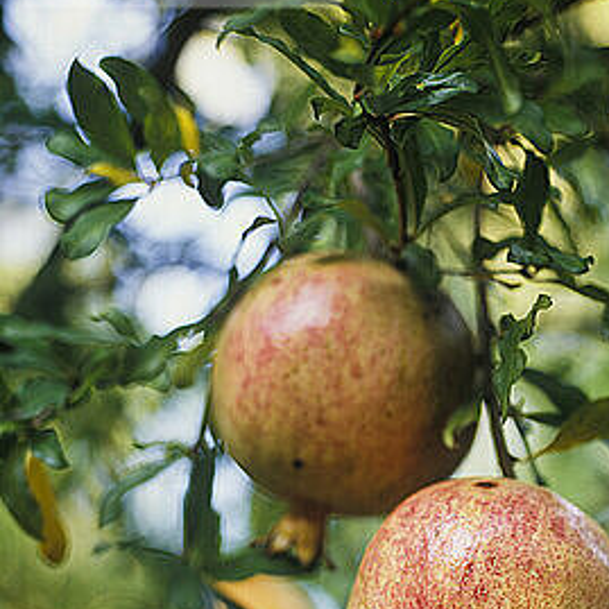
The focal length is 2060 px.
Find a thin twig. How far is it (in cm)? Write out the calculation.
Pixel: (487, 354)
Edges: (472, 211), (505, 476)
Span in the image = sqrt((505 - 472)**2 + (476 - 211)**2) = 267 px
Physical span ~ 8.5 cm
Depth = focal length * physical span / span in the image = 2060 * 8.5 / 267 = 65.6 cm
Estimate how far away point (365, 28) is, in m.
0.563
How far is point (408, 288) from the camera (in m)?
0.649
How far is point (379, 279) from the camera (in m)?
0.642
